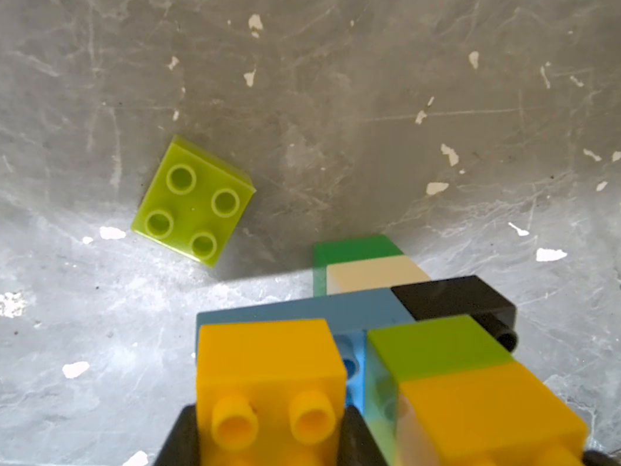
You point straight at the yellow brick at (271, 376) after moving 0.2 centimeters right and 2.0 centimeters up.
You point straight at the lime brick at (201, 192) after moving 2.0 centimeters left and 3.3 centimeters up.
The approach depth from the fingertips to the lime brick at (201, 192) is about 5.8 centimeters.
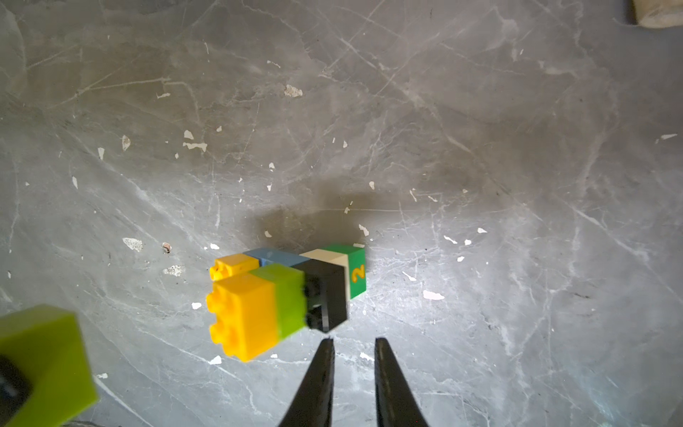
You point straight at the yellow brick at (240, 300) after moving 5.2 centimeters left and 0.4 centimeters up.
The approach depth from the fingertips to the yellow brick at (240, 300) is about 2.0 centimeters.
